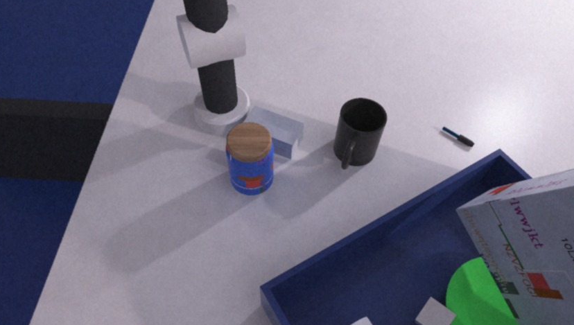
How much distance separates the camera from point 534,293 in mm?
443

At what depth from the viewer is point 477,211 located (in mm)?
472

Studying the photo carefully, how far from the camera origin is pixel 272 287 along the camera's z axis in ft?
1.578

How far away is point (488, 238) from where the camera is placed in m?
0.474

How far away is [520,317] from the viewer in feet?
1.578

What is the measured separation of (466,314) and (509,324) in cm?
5.3

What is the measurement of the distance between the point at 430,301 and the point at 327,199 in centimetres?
20.6

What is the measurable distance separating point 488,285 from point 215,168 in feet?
1.405

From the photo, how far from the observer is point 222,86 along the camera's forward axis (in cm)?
63.0

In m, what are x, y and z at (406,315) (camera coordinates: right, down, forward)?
(0.154, 0.198, 0.535)

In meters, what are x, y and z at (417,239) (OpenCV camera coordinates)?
(0.188, 0.111, 0.596)

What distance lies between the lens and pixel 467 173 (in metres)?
0.577

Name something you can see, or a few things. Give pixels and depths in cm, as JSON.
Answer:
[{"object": "block", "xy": [435, 315], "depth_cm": 49.0}, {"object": "mug", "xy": [362, 142], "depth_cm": 61.7}, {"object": "plug", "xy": [459, 137], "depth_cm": 69.7}]

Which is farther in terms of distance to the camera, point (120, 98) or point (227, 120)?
point (120, 98)

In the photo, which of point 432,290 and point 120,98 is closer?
point 432,290

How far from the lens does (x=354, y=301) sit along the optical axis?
54.4 centimetres

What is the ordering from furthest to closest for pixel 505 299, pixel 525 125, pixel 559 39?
pixel 559 39 > pixel 525 125 > pixel 505 299

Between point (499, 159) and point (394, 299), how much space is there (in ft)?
0.839
